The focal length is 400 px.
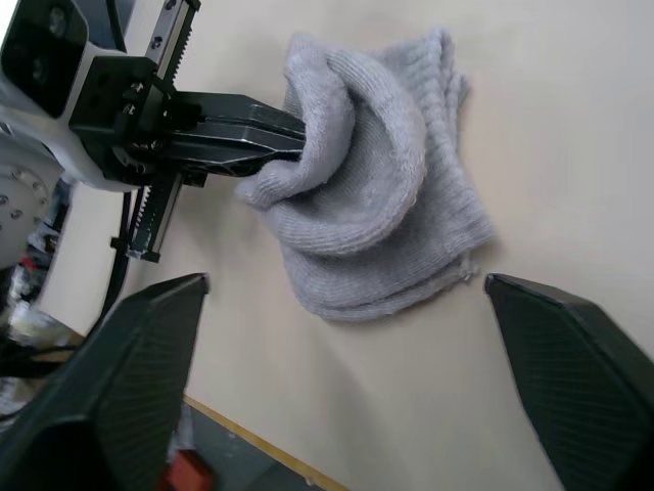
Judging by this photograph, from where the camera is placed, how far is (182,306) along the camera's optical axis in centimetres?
8.5

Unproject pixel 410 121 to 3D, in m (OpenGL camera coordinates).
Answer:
(0.025, 0.036, -0.115)

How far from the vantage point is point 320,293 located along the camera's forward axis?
0.14m

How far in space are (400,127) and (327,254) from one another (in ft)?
0.15

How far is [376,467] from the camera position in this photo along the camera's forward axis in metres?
0.13

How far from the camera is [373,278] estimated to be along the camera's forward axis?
0.13 meters

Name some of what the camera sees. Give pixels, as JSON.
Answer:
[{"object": "socks", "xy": [378, 204]}]

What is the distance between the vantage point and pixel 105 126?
14.8cm

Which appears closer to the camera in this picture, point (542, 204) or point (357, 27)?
point (542, 204)

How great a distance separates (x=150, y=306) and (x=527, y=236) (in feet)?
0.31

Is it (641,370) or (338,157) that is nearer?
(641,370)

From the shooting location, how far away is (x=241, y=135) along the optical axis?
0.15m

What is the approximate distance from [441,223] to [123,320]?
0.287 feet

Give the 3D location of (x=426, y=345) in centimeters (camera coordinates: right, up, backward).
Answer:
(3.3, -3.2, -12.5)

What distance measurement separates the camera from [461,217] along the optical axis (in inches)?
4.48

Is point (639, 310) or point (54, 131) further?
point (54, 131)

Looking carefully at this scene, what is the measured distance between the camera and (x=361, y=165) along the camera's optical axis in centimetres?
13.6

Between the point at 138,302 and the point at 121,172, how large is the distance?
0.430 ft
